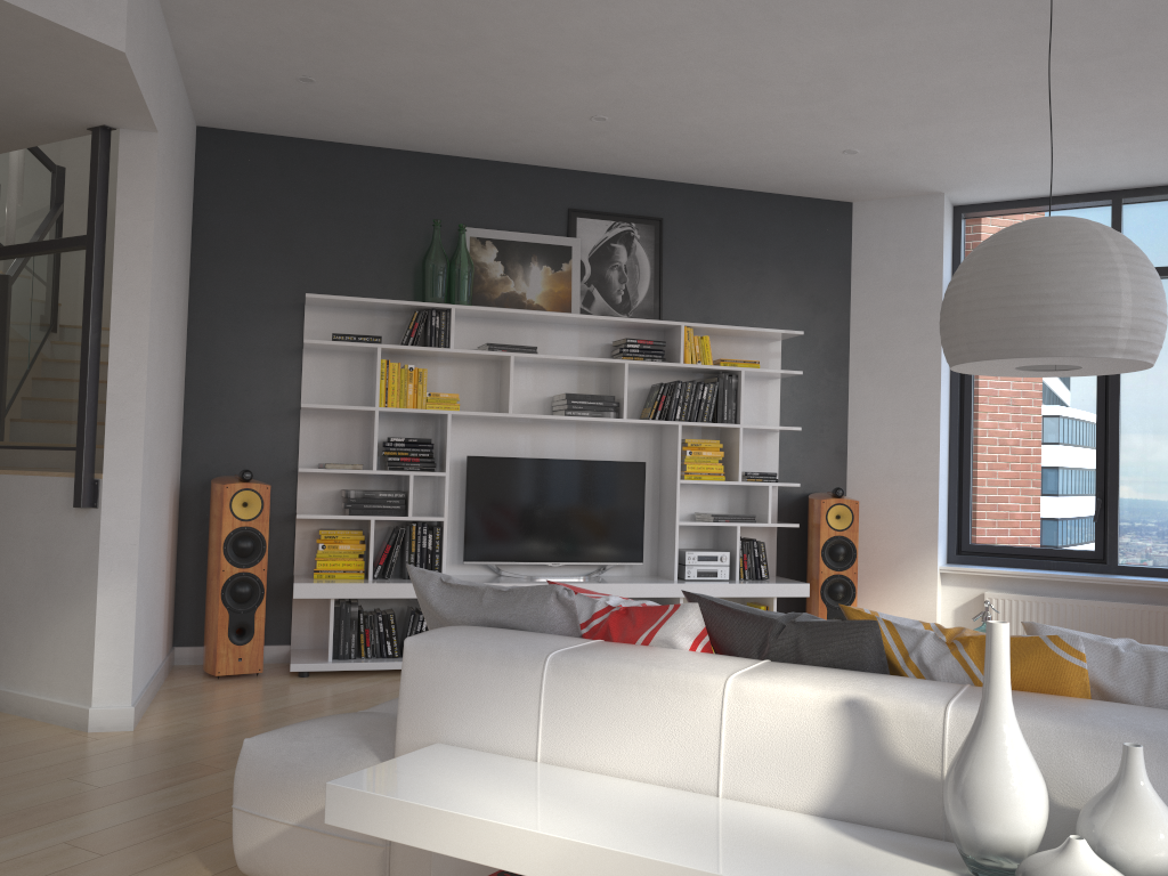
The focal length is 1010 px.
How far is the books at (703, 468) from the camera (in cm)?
627.1
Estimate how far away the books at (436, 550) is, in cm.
579.6
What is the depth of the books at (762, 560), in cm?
631.1
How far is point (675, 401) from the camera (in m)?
6.168
